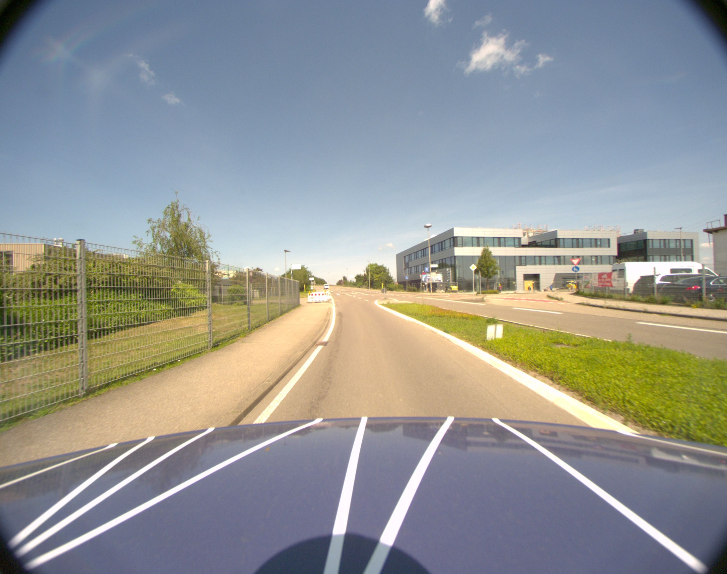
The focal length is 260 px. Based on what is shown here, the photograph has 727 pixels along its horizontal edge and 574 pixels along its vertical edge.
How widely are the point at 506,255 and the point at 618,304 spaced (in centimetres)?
4862

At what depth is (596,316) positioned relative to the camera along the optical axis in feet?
38.2

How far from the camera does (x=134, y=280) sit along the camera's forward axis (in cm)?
871

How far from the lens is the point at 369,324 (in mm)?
11483

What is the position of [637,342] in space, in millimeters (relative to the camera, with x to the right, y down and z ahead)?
(7209, 1386, 6748)

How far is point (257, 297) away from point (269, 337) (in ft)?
6.30

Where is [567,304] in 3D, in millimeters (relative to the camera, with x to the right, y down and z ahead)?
(14453, 1015, 18211)

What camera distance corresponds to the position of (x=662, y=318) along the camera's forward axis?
33.7 ft

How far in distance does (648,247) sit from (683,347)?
91794 mm

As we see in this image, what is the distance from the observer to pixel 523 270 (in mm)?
60074

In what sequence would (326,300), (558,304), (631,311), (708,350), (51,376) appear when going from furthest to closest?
(326,300)
(558,304)
(631,311)
(708,350)
(51,376)

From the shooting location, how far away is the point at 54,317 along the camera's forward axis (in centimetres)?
586

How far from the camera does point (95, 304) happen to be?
7.45 metres

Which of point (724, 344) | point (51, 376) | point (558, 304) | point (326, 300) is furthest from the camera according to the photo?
point (326, 300)

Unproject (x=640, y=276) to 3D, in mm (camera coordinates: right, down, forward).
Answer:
(18473, -871, 17140)

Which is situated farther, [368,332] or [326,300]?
[326,300]

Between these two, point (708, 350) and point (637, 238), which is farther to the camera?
point (637, 238)

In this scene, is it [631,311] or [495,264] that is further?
[495,264]

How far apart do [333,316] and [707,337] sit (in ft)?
44.9

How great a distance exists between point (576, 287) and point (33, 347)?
70.7m

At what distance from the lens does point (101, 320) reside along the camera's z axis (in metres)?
6.83

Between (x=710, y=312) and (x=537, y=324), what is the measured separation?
7.69m

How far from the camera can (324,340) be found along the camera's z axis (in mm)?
8277
